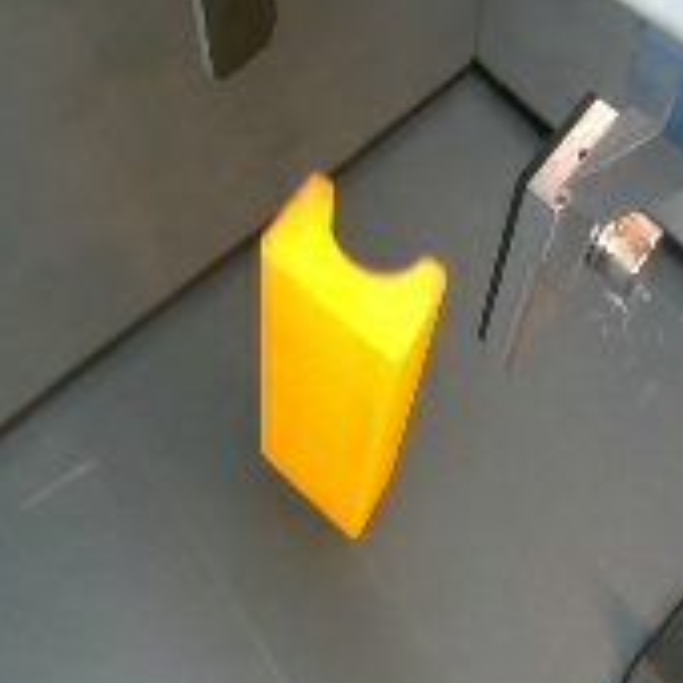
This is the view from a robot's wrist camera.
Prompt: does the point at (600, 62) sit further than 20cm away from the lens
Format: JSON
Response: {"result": true}

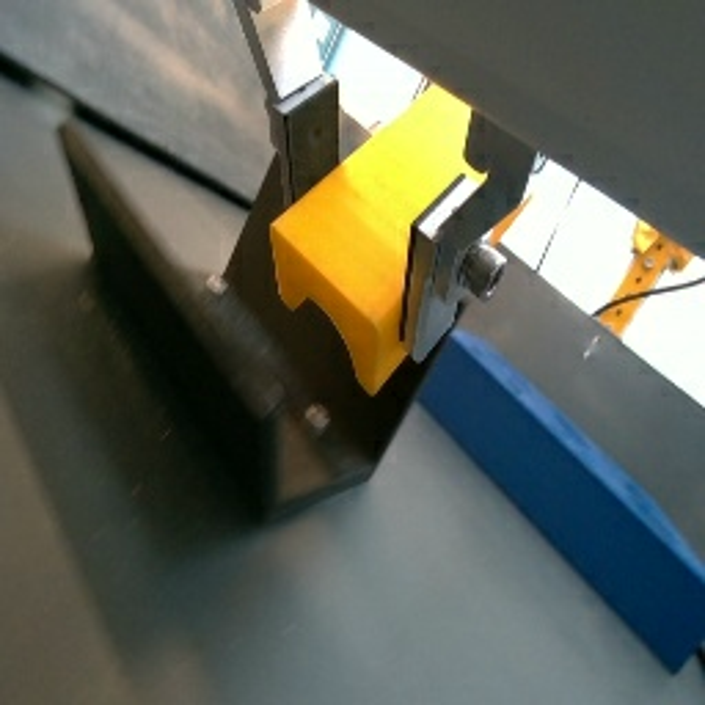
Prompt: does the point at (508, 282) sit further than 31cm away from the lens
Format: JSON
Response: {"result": true}

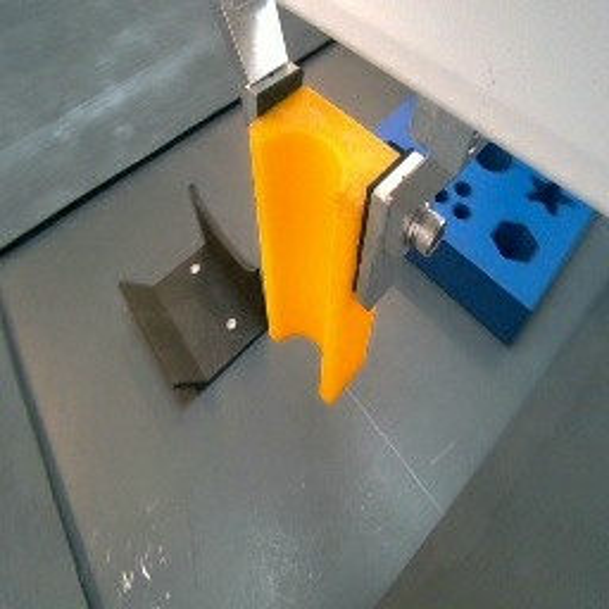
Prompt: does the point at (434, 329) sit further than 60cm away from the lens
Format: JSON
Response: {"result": false}

